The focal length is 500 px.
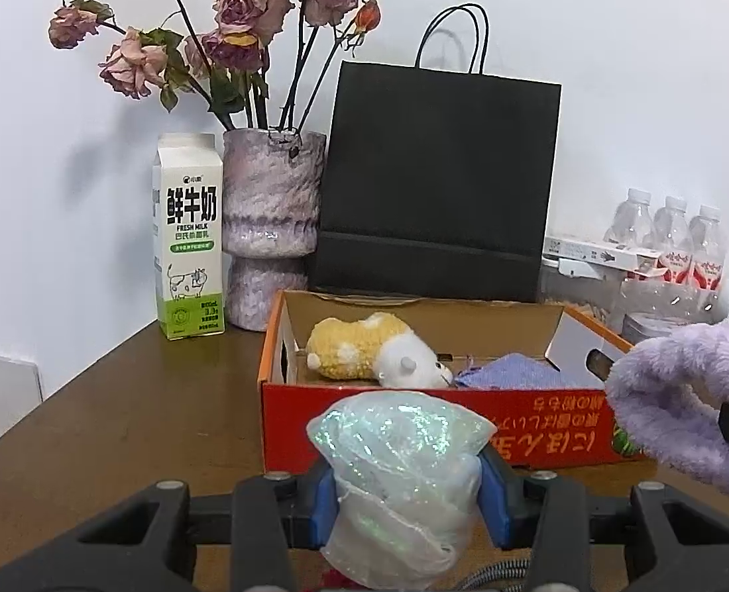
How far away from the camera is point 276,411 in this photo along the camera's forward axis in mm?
294

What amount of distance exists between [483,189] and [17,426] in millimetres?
514

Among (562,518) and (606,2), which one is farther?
(606,2)

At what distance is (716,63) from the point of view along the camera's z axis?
1.767 ft

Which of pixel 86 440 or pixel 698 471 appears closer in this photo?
pixel 698 471

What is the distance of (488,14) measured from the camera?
57.1cm

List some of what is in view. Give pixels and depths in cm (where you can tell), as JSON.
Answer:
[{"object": "iridescent bag", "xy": [401, 488], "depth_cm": 12.0}, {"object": "orange box", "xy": [348, 401]}]

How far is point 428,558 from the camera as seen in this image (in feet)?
0.38

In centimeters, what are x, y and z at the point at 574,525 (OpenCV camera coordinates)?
(3.7, 4.0, 7.5)

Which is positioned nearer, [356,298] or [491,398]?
[491,398]

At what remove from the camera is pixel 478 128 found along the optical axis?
1.671ft

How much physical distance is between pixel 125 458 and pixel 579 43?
699mm

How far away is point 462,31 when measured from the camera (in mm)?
582

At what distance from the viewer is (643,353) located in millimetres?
169

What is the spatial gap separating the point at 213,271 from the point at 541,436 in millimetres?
395

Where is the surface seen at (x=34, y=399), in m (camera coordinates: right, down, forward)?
(-0.643, 0.183, 0.786)

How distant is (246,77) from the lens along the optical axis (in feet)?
1.59

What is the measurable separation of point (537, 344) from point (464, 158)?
0.23 metres
